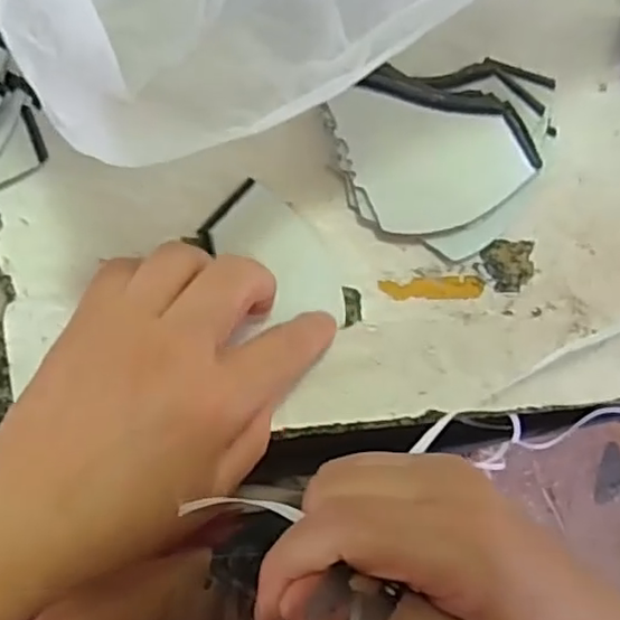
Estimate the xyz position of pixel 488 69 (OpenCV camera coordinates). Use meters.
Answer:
(0.080, -0.108, 0.321)

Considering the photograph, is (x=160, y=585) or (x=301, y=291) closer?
(x=301, y=291)

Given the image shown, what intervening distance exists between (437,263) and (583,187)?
0.262 ft

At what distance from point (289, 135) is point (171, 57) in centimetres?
10.8

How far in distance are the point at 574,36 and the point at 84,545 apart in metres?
0.298

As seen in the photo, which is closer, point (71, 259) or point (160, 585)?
point (71, 259)

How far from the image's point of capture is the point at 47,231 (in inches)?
11.67

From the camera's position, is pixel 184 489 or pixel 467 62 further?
pixel 467 62

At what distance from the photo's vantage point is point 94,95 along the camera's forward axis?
0.184 m

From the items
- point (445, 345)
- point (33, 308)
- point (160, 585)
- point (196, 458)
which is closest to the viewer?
point (196, 458)

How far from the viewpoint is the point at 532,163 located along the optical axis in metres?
0.320

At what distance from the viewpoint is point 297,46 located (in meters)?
0.229

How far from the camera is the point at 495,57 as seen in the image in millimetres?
324

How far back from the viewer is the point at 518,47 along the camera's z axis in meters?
0.326

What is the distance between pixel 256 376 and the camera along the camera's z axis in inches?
10.21

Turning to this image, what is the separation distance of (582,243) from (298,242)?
0.137 m

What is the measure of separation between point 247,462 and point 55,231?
12.6 cm

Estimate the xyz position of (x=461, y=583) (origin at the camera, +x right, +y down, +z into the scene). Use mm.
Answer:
(44, 80, 212)

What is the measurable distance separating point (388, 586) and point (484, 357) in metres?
0.146

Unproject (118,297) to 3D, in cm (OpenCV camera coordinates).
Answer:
(-7.1, -0.5, 25.9)

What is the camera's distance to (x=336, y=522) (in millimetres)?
219

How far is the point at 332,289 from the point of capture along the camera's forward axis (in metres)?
0.318

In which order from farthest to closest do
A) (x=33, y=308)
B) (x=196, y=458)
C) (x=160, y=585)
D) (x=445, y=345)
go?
1. (x=160, y=585)
2. (x=445, y=345)
3. (x=33, y=308)
4. (x=196, y=458)
